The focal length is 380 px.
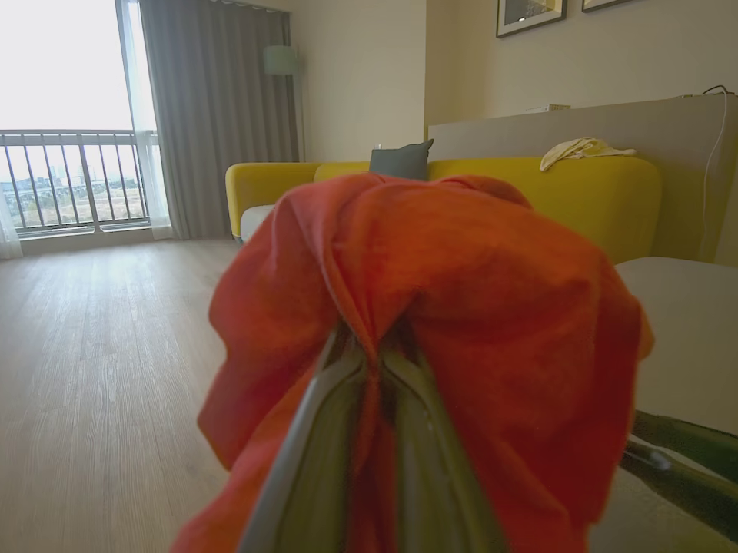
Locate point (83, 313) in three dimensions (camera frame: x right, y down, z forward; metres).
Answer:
(-1.259, 0.164, 1.684)

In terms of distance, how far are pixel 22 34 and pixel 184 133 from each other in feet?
3.795

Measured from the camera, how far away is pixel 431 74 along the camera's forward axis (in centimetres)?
223.1

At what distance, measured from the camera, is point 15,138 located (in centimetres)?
257.4

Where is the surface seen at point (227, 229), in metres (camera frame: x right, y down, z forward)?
(-1.272, -0.426, 3.422)

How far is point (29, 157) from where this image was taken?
8.648 ft

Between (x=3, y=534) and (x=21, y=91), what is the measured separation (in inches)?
121.24

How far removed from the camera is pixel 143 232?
3112 millimetres

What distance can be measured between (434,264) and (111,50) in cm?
371.6

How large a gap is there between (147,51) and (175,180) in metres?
0.970

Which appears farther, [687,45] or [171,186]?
[171,186]

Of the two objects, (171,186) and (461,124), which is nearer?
(461,124)

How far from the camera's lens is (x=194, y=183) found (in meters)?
3.177

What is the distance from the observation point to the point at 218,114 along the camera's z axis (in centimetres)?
318.2

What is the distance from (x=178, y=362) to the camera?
1.271 metres

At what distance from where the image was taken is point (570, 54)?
173.9cm

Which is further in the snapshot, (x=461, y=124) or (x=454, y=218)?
(x=461, y=124)
